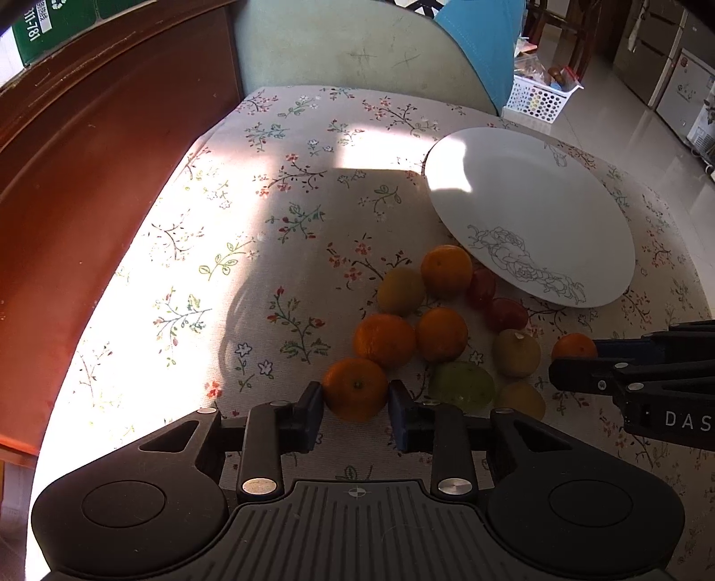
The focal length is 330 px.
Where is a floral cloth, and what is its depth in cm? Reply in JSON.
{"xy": [249, 275], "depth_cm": 21.4}
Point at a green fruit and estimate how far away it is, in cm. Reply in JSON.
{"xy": [460, 384], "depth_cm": 16.2}
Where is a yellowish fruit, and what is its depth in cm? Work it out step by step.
Pixel: (401, 291)
Opposite edges: (379, 285), (424, 297)
Span in pixels = √((424 - 379)² + (297 - 285)²) = 47 px
Real span ≈ 2.7 cm
Distance = focal length × real span / span in pixels = 330 × 2.7 / 47 = 19.0 cm
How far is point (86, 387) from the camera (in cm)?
16.6
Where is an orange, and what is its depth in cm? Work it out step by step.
Pixel: (356, 384)
Opposite edges: (353, 421), (356, 358)
Span in pixels = √((356 - 353)² + (421 - 358)²) = 63 px
Real span ≈ 2.8 cm
Distance = focal length × real span / span in pixels = 330 × 2.8 / 63 = 14.7 cm
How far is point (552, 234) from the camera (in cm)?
23.6
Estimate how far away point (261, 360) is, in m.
0.18
